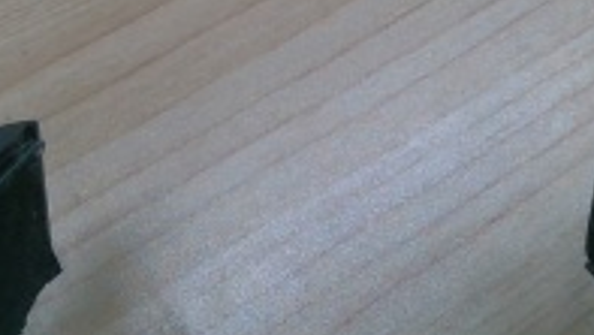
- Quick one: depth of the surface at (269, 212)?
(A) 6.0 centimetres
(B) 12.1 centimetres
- B
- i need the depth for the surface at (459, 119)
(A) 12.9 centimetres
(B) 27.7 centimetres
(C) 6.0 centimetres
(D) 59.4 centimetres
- A
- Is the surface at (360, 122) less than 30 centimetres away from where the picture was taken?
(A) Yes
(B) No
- A
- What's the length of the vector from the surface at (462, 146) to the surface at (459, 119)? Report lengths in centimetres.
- 0.6 centimetres
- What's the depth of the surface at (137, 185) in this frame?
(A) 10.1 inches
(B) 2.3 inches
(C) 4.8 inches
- C
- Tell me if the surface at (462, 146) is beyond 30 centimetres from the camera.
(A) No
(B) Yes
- A
